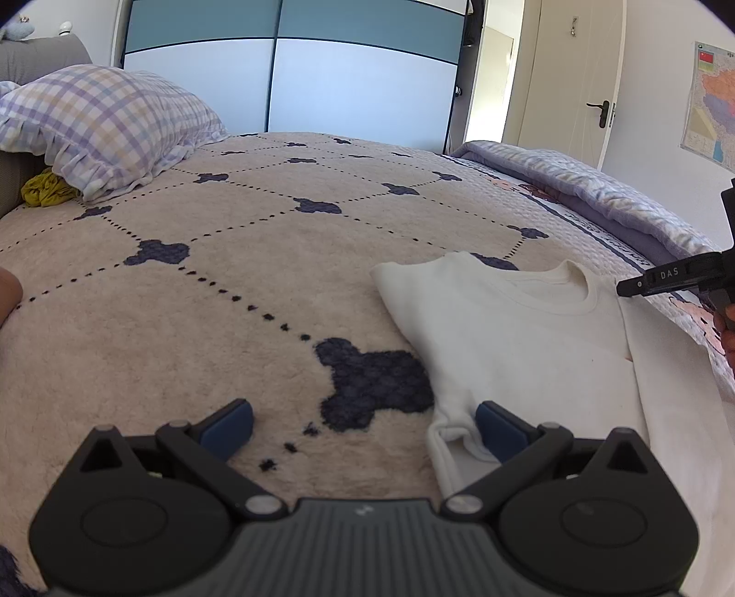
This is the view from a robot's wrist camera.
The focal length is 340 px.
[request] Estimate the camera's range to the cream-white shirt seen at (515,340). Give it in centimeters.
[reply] 18.8
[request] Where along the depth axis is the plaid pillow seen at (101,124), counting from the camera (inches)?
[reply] 13.7
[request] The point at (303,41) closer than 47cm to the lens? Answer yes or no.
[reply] no
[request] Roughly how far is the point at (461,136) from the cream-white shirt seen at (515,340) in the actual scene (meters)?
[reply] 1.699
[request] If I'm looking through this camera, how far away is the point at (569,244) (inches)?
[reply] 17.4
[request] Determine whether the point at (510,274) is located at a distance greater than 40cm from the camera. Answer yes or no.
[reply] no
